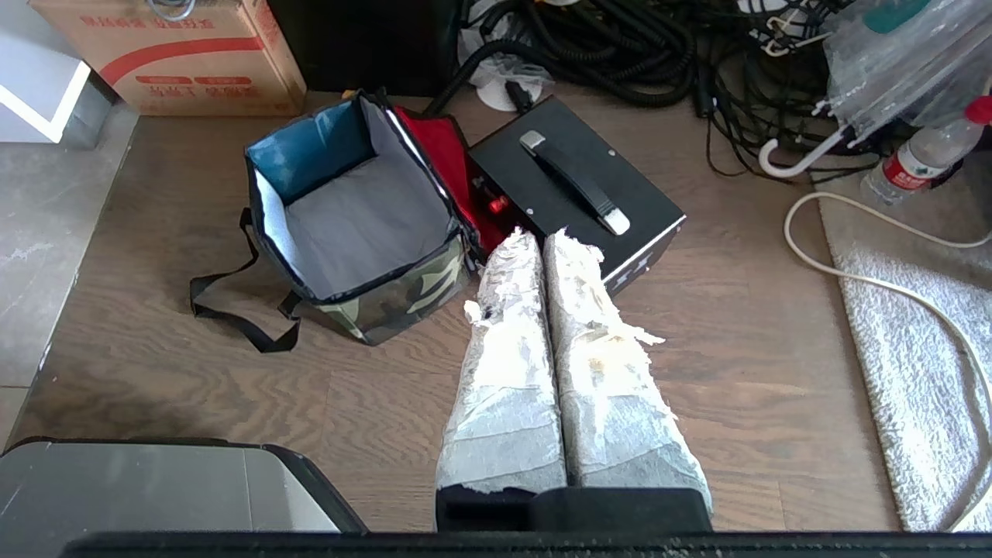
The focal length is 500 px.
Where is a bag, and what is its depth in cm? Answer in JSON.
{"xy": [373, 235], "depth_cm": 80.2}
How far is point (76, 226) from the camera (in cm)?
82.8
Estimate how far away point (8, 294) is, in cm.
78.0
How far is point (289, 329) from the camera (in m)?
0.691
